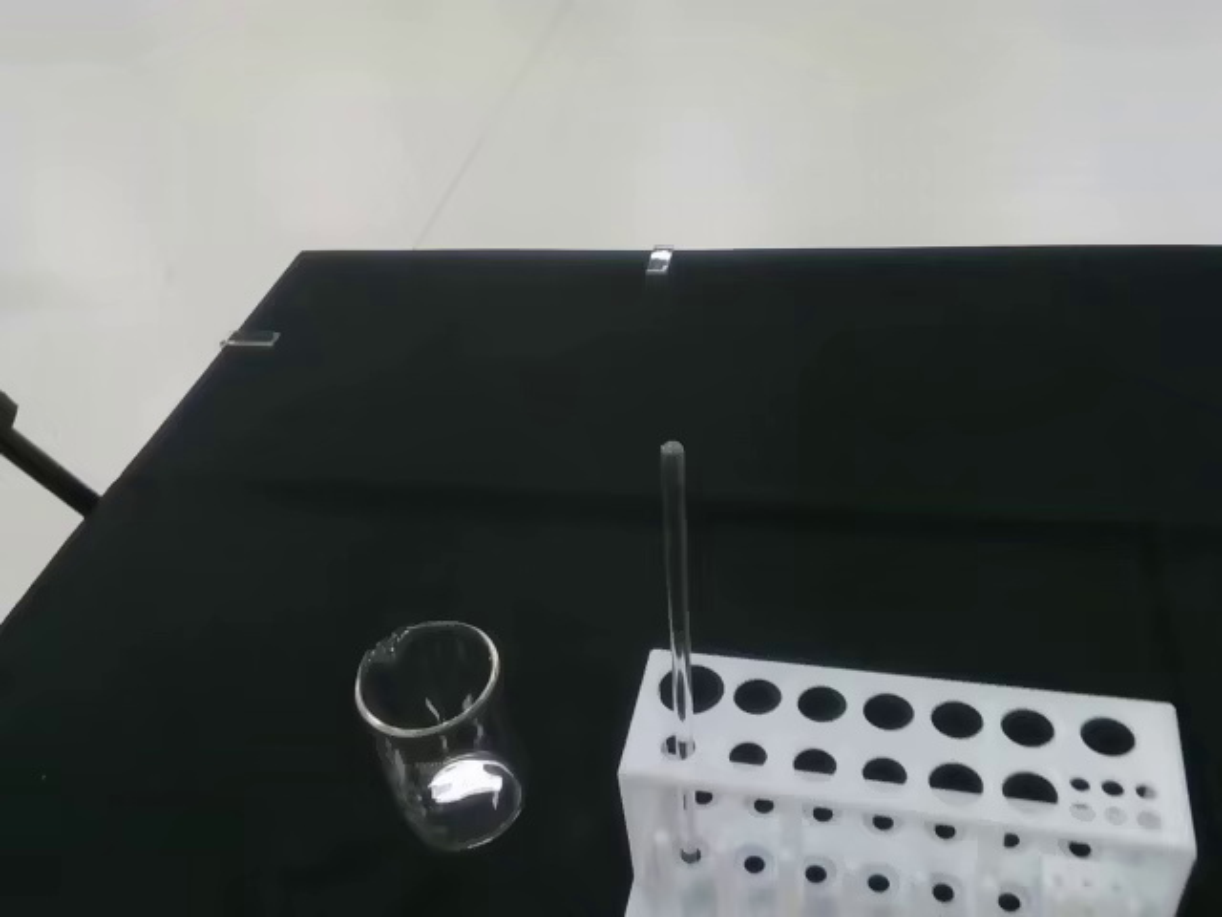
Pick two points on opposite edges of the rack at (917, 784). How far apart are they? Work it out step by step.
Physical size ≈ 22.8 cm
Edge pixels: (619, 783), (1184, 783)
Size in the image = 1184 − 619 = 565 px
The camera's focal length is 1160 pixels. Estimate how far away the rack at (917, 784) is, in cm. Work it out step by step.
Distance from the camera = focal length × physical size / size in the image = 1160 × 22.8 / 565 = 46.8 cm
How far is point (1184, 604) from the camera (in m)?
0.651
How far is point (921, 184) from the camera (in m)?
1.019
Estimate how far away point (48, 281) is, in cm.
119.1
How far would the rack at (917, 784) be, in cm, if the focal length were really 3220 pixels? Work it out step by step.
Distance from the camera = focal length × physical size / size in the image = 3220 × 22.8 / 565 = 129.9 cm
